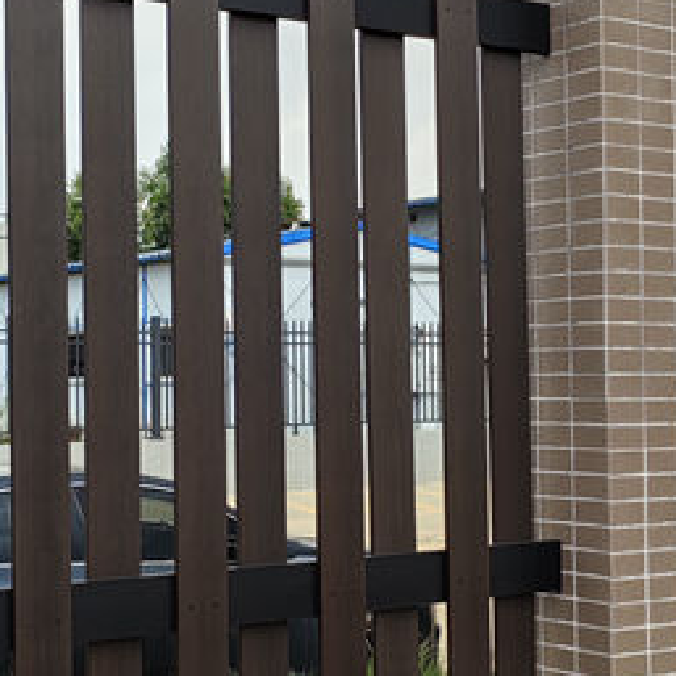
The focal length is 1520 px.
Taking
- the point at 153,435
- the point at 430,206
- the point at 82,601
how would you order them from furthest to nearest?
the point at 430,206
the point at 153,435
the point at 82,601

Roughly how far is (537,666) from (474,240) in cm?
109

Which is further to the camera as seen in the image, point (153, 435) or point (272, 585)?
point (153, 435)

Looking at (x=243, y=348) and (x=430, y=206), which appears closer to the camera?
(x=243, y=348)

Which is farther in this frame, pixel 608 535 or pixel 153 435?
pixel 153 435

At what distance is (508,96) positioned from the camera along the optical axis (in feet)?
12.4

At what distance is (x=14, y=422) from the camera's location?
2967 millimetres

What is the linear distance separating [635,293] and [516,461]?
50cm

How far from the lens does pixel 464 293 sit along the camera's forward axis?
3616 mm

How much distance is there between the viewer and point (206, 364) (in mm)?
3217

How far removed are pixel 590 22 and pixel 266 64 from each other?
91 centimetres

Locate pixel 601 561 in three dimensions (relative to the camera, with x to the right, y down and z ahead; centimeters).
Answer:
(63, 54, 369)

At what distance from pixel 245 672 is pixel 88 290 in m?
0.91

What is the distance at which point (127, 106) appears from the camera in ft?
10.2

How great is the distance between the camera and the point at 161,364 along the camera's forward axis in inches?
557

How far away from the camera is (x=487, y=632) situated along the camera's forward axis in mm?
3658

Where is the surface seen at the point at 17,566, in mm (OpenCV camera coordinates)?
(-626, 446, 2941)

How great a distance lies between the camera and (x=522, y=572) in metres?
3.75

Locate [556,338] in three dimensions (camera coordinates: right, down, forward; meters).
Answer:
(0.54, 0.00, 3.77)

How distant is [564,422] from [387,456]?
0.53m

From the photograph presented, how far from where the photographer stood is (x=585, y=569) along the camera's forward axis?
3.74m

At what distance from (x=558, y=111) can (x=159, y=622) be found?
5.34 feet

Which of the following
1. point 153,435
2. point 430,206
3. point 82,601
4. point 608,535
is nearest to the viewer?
point 82,601
